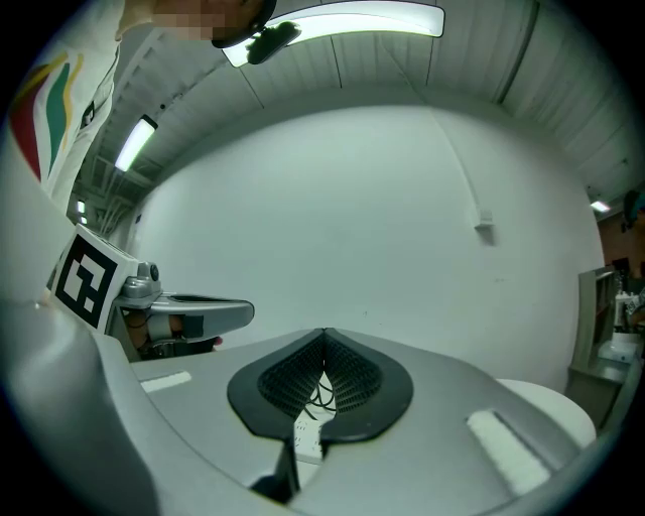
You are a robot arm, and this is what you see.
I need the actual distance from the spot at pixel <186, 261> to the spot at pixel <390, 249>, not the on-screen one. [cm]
119.5
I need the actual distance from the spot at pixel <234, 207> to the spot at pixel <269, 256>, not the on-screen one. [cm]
41.0
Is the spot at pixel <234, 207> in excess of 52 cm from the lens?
Yes
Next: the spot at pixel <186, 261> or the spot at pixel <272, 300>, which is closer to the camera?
spot at pixel <272, 300>
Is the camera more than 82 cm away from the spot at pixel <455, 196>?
No
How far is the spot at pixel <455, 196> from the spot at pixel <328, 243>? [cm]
60.7
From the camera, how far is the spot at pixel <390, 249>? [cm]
55.2
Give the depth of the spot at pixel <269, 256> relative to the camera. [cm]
65.9
